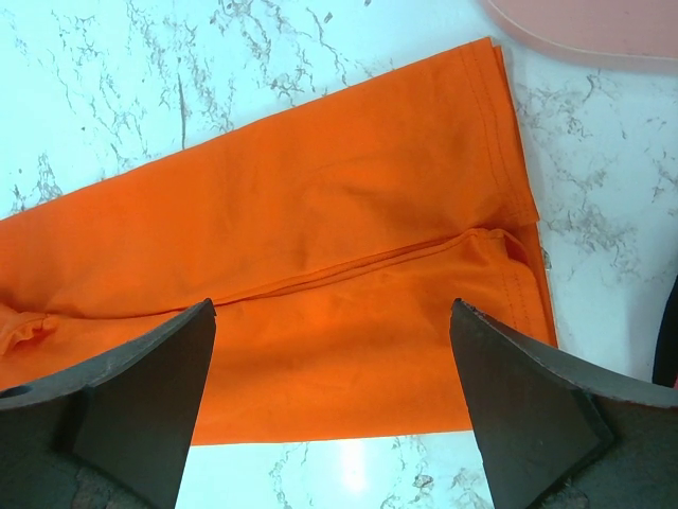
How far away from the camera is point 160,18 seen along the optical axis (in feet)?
1.05

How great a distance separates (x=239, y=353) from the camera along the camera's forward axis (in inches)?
11.21

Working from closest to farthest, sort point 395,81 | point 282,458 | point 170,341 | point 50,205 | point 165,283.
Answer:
point 170,341 < point 395,81 < point 282,458 < point 165,283 < point 50,205

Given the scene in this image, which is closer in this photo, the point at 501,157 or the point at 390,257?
the point at 501,157

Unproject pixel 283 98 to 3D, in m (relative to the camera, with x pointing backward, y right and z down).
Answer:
(-0.283, -0.037, -0.108)

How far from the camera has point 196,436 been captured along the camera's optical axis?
28.8cm

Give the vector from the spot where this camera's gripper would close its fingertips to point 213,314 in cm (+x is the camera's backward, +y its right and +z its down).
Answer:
(-0.1, -4.3, 0.1)

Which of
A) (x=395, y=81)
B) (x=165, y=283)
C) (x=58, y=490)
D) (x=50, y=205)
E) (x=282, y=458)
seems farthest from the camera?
(x=50, y=205)

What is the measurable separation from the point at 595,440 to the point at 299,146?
23.7cm

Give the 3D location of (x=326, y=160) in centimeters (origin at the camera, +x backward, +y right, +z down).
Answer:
(-26.6, -0.6, -6.1)

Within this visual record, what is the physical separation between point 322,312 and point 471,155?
129 mm

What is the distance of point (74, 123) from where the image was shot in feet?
1.15

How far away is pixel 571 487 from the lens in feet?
0.24

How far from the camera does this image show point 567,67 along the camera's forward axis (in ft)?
0.73

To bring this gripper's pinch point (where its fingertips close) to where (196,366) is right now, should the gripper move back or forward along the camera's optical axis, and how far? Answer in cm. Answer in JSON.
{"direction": "back", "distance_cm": 2.0}

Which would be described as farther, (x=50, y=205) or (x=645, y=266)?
(x=50, y=205)

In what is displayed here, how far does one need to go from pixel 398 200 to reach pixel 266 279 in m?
0.10

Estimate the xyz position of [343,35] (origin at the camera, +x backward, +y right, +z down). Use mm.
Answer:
(-268, 4, -143)

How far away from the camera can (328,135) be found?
26.5 centimetres

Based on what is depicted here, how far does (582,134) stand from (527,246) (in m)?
0.07

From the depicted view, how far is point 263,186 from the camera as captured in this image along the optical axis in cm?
28.0

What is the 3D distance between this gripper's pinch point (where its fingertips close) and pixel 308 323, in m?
0.12

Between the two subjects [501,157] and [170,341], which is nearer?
[170,341]

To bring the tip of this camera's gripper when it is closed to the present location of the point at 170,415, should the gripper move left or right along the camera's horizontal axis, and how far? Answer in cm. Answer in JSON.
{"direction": "left", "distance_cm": 4.2}

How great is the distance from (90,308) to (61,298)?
32 millimetres

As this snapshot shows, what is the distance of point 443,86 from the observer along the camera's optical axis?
0.24 meters

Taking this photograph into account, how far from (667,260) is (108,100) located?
0.40 meters
